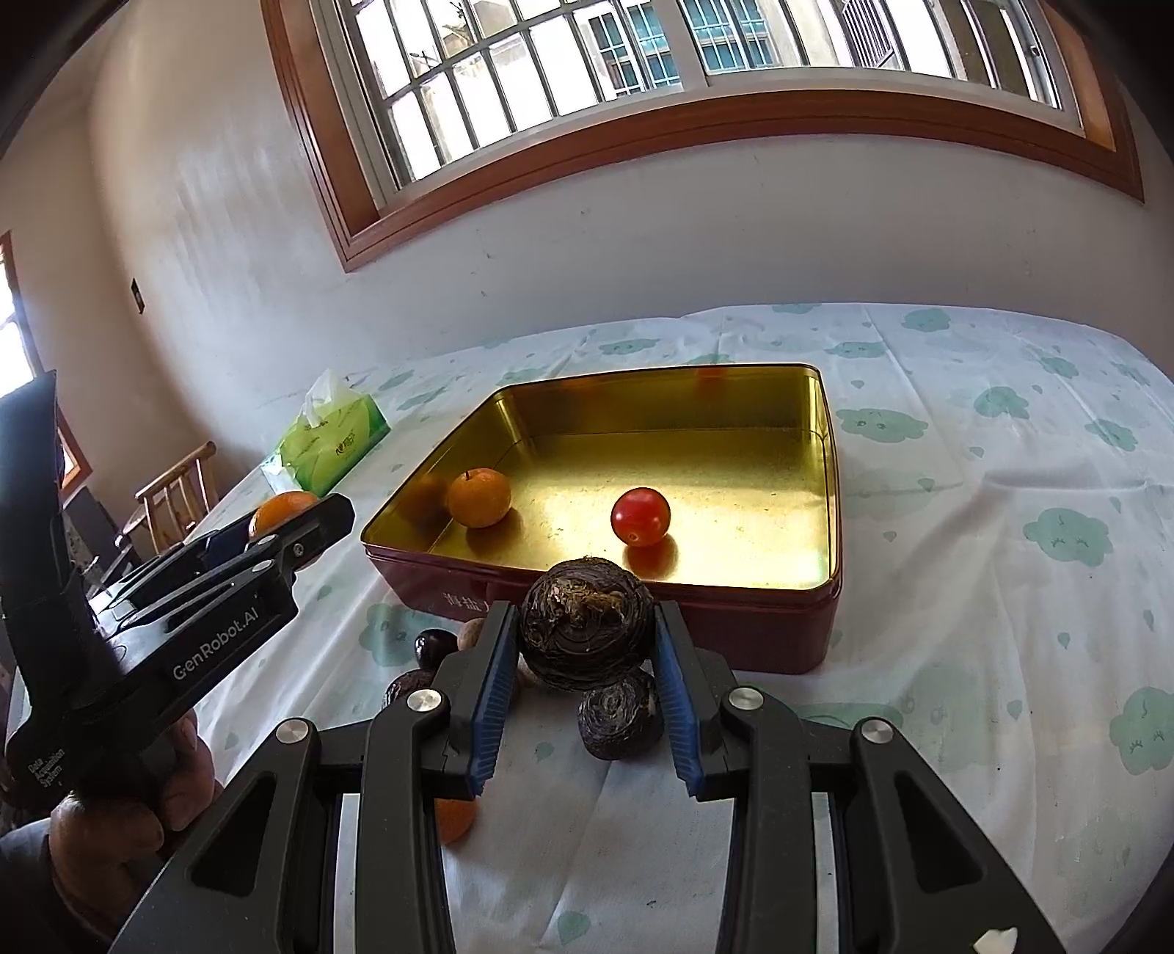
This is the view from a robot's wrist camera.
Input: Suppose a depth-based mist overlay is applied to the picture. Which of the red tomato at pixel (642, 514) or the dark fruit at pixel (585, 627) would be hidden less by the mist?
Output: The dark fruit
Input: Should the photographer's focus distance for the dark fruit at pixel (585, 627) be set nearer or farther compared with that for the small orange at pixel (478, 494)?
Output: Nearer
